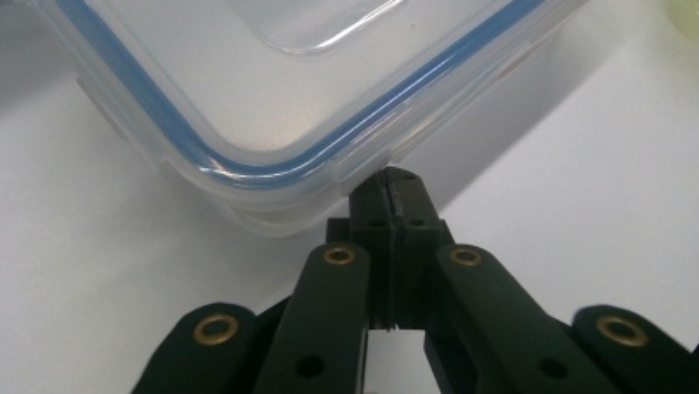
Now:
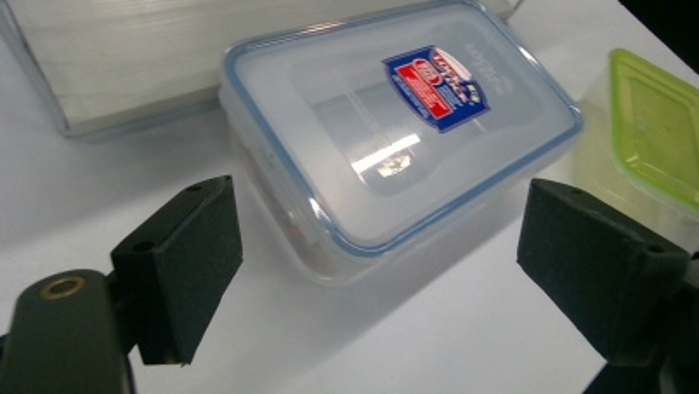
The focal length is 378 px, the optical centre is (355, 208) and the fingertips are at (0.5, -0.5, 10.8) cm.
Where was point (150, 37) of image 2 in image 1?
out of view
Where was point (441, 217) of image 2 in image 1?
[432, 81]
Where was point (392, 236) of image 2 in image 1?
[325, 137]
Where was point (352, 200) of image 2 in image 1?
[231, 72]
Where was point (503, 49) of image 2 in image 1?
out of view
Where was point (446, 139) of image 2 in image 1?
out of view
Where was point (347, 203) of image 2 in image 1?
[222, 81]
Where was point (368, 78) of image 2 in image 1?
out of view
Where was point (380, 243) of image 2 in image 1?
[297, 156]
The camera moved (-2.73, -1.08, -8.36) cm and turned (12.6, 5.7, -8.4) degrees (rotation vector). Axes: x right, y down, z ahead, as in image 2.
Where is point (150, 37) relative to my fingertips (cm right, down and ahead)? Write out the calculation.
Match in image 1: out of view, so can't triangulate
Depth by eye ~ 22.5 cm
Right of the camera ~ -12.4 cm
Down from the camera ~ -10.3 cm
From the fingertips = (right, down, depth) - fingertips = (-12.4, -10.3, 22.5) - (0.5, -0.5, 10.8) = (-12.9, -9.8, 11.7) cm
Between the fingers? no
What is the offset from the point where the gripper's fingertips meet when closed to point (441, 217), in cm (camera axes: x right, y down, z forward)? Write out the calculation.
Match in image 1: (432, 81)
Lens distortion: small
With the camera's turn undone = (432, 81) rotated by (-12.6, -5.7, 8.4) degrees = (402, 179)
Disparity in x = 402 - 441 = -39 px
Pixels from centre = 402 - 355 = 47 px
Depth = (focal length * move right - pixels from centre * move ahead) / disparity = (378 * (-2.73) - 47 * (-8.36)) / (-39) = (-1031.94 - (-392.92)) / (-39) = -639.02 / (-39) = 16.4 cm
Right of the camera = (x - centre x) * depth / focal length = (441 - 355) * 16.4 / 378 = 3.7 cm
Down from the camera = (y - centre y) * depth / focal length = (217 - 208) * 16.4 / 378 = 0.4 cm
From the fingertips = (right, down, depth) - fingertips = (3.7, 0.4, 16.4) - (0.5, -0.5, 10.8) = (3.2, 0.9, 5.6) cm
Between the fingers? no
